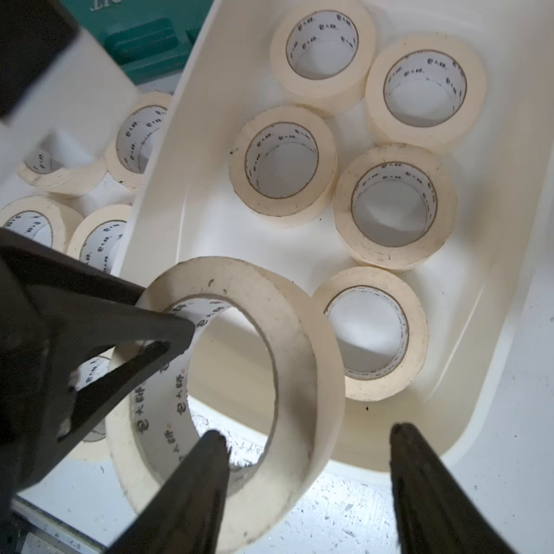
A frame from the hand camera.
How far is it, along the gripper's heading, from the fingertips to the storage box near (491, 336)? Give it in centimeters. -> about 12.5 cm
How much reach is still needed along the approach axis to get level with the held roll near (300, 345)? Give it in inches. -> about 1.3 in
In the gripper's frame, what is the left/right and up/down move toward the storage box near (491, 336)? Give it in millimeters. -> right by 140 mm, down by 55 mm
